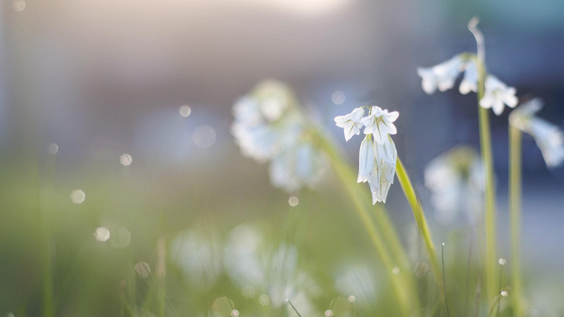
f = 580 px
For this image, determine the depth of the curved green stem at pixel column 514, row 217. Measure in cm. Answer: Close to 19.4 cm.
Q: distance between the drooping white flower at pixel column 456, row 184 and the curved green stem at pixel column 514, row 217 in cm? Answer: 6.0 cm
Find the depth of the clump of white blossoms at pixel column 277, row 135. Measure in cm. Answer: That's 23.8 cm.
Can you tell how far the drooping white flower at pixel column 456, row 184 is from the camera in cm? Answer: About 25.3 cm.
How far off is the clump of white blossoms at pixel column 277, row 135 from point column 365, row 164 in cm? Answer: Roughly 8.5 cm.
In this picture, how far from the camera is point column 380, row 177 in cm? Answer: I'd say 15.8 cm.
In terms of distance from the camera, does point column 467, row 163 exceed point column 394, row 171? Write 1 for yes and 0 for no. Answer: 1
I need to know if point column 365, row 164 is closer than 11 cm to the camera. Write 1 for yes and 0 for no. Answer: 0
